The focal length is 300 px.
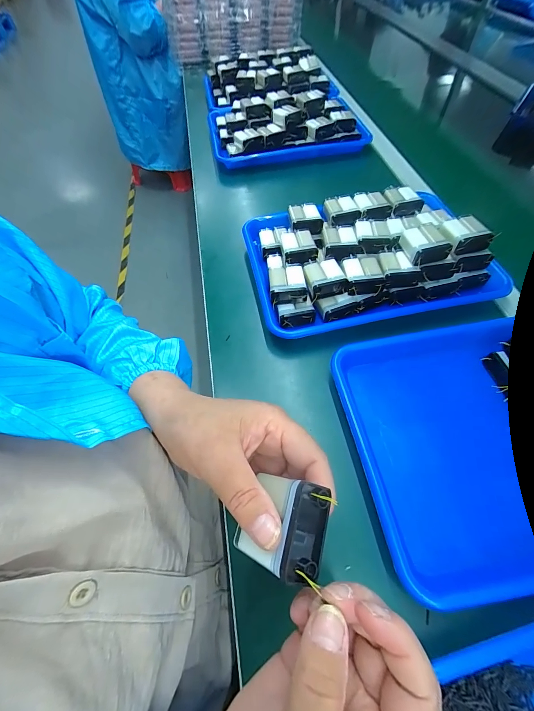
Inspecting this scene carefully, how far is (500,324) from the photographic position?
363 millimetres

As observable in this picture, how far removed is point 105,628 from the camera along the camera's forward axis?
0.166 metres

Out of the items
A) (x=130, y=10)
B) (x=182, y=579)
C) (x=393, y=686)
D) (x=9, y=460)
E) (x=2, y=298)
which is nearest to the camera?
(x=393, y=686)

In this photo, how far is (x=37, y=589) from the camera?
0.143 meters

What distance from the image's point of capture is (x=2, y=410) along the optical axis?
0.153 m

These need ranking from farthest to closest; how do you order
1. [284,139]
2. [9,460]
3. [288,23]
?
[288,23] > [284,139] > [9,460]

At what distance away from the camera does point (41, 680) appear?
13.5cm

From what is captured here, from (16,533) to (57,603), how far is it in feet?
0.153

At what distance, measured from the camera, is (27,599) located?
14.2 centimetres

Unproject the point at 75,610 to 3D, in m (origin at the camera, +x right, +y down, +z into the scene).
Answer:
(-0.098, 0.131, 0.157)

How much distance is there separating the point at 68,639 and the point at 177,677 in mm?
98

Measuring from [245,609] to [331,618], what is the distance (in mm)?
163

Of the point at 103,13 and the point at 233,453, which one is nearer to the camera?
the point at 233,453

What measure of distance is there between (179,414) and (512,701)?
315mm

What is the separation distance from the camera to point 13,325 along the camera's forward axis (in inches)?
7.59

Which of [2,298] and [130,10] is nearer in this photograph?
[2,298]

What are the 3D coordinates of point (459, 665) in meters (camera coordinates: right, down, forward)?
(0.136, 0.219, 0.214)

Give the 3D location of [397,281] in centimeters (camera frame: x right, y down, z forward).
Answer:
(17.2, -9.7, 40.0)

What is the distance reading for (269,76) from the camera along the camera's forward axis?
29.84 inches

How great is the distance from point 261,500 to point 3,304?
0.624 ft

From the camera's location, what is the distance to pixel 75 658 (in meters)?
0.150

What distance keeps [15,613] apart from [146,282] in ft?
7.354

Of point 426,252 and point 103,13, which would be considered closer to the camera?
point 426,252
